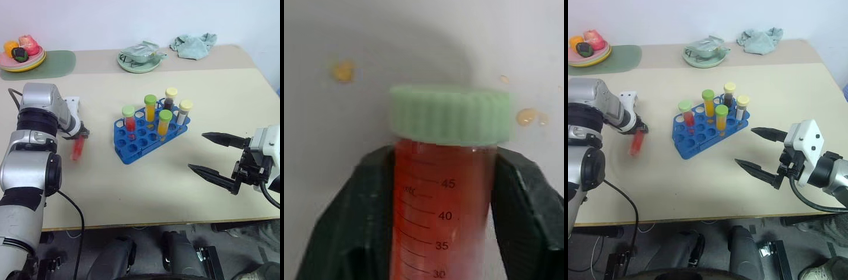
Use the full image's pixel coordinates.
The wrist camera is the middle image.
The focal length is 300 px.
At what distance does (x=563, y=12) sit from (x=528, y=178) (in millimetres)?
58

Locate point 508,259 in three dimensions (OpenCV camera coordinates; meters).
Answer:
(0.023, 0.033, 0.083)

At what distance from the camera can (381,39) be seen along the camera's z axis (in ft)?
0.310

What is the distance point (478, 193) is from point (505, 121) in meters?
0.023

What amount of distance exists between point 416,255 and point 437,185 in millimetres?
25

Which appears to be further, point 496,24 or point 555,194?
point 496,24

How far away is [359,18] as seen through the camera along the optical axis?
93 millimetres

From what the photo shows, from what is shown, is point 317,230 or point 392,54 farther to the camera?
point 392,54

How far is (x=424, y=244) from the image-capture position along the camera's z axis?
0.093 meters

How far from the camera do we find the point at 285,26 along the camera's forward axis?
0.092 m

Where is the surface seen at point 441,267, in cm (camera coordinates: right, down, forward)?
(0.5, 3.9, 9.3)

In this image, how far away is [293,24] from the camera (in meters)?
0.092

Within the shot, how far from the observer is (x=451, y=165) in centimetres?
8.6

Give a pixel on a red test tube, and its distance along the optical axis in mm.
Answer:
[438,229], 90 mm

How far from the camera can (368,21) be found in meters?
0.093

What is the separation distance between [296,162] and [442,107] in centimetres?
5.5

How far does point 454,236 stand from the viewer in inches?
3.57
